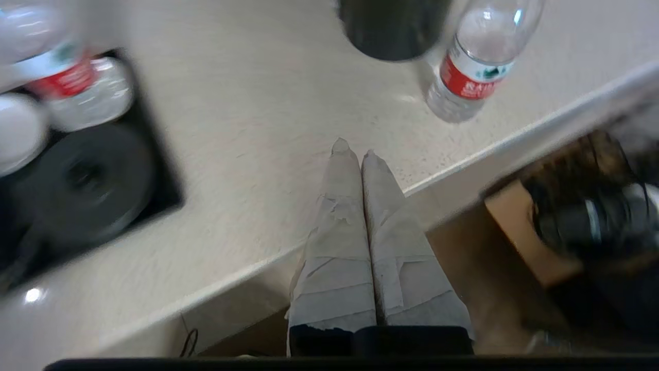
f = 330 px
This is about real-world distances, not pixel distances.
A straight line from the spot at pixel [244, 221] to the spot at pixel [45, 183] would be 20.6 cm long.
By my estimate, the spot at pixel [58, 98] is 34.5 cm from the camera.
Ranking the spot at pixel [257, 98] and the spot at pixel [542, 314] by depth, the farther comes out as the spot at pixel [542, 314].
Along the camera's viewing axis, the spot at pixel [425, 48] is 40.7 cm out.
The actual distance between the spot at pixel [425, 48] and the spot at pixel [85, 321] is close to 47.5 cm.
The spot at pixel [244, 221] sits 35.4 cm from the camera.
From the viewpoint of this photo, the spot at pixel [85, 321] is 31.8 cm away.
